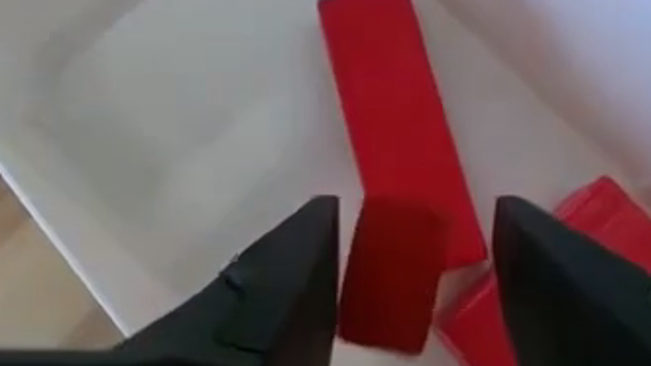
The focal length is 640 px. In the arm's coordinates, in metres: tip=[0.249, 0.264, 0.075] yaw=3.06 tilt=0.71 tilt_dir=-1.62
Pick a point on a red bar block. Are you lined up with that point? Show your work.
Red bar block: pixel (388, 89)
Spot straight below the gripper: (411, 284)
Offset right in the image ≈ -0.007 m
Offset up in the image ≈ 0.057 m
Image right, in the arm's axes = (cos(yaw), sin(yaw)) = (cos(3.06), sin(3.06)) = (-0.997, 0.082)
Image up, in the arm's axes = (-sin(yaw), cos(yaw)) = (-0.082, -0.997)
Move = offset right × image right + offset up × image up = -0.007 × (-0.997, 0.082) + 0.057 × (-0.082, -0.997) = (0.002, -0.057) m
Goal = tip + move = (0.249, 0.264) + (0.002, -0.057) = (0.251, 0.207) m
Length of the move = √(0.002² + (-0.057)²) = 0.057 m
Lined up (within 0.02 m)? 0.057 ≥ 0.02, so no
